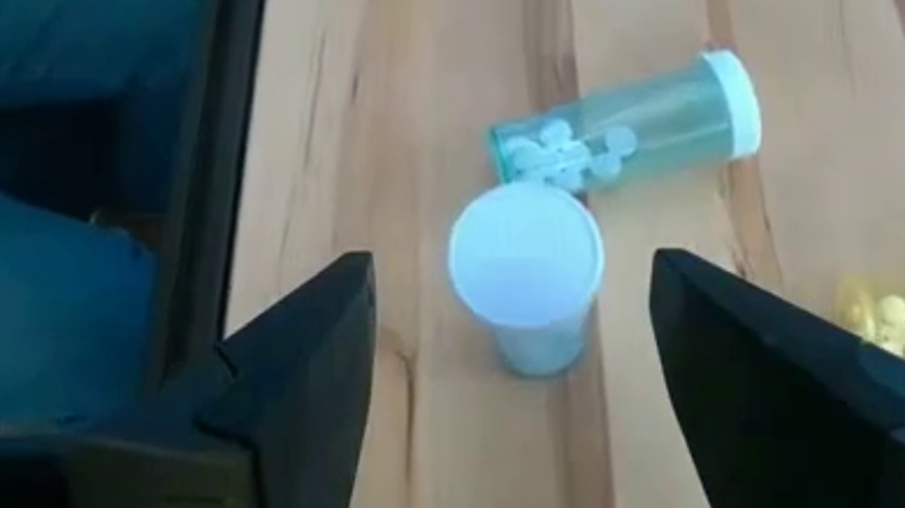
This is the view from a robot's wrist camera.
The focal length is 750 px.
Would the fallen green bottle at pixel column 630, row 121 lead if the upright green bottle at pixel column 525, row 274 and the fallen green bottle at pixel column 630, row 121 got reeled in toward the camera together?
no

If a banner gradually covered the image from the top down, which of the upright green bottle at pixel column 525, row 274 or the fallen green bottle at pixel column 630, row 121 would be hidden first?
the fallen green bottle

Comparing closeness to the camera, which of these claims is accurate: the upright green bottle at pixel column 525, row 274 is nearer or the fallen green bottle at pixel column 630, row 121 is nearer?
the upright green bottle is nearer

